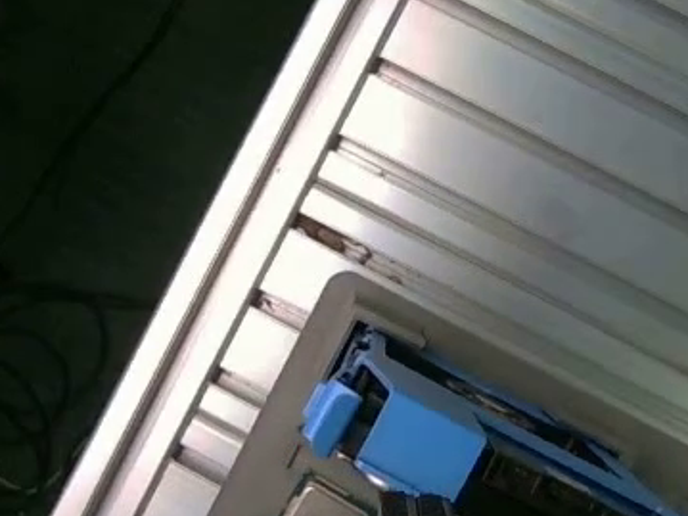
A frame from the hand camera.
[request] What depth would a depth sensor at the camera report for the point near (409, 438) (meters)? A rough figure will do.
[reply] Its depth is about 0.19 m.
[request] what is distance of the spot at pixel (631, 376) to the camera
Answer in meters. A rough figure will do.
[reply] It's about 0.34 m away.
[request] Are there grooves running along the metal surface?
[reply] Yes, several grooves.
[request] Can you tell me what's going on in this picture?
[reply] A blue part with dark areas sits in a grey holder on a grooved, silvery metal surface, with a dark floor and cables off to the left.
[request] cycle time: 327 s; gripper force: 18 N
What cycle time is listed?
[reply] 327 s
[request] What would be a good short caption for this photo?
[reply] A blue component resting in a grey holder on a slotted metal table.
